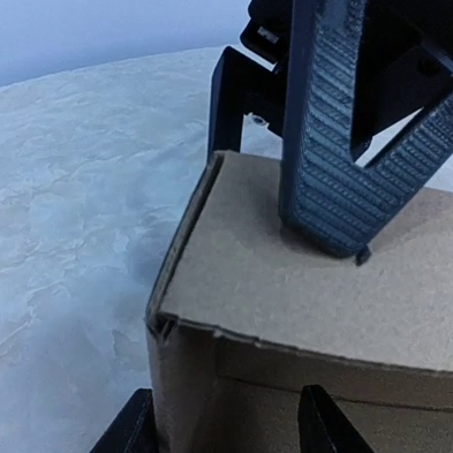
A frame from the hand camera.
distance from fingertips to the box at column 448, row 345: 6 cm.
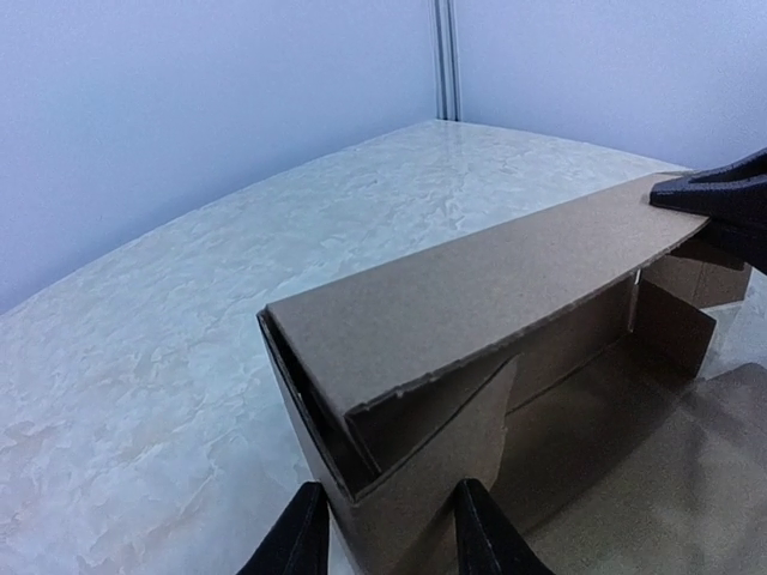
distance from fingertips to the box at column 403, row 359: 4 cm.
